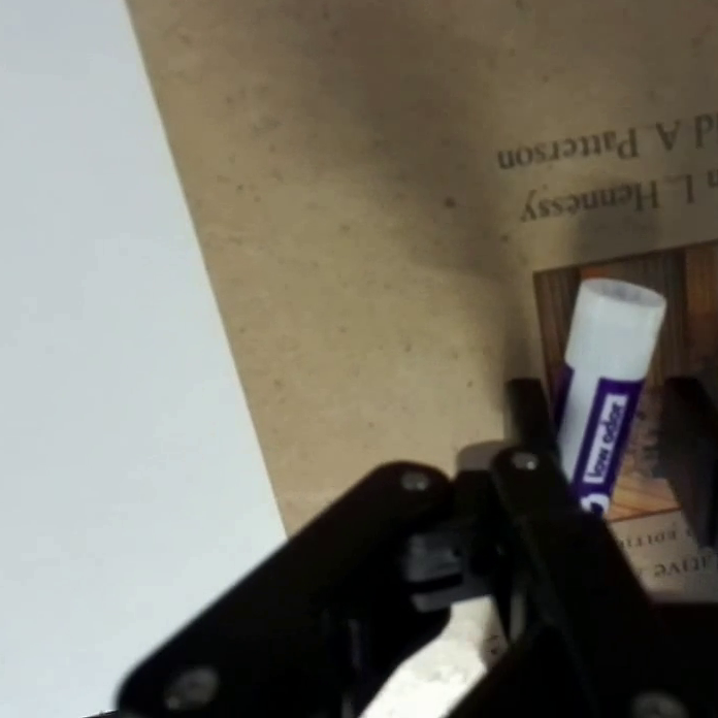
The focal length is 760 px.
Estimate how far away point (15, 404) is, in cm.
26.7
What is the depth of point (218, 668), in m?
0.08
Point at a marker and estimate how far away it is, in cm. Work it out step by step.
Pixel: (619, 306)
Edge pixels: (559, 384), (635, 404)
Span in the image = sqrt((635 - 559)**2 + (404 - 384)**2) = 79 px
True span ~ 1.6 cm
Depth = focal length * true span / span in the image = 760 * 1.6 / 79 = 15.4 cm
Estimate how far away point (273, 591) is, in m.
0.10
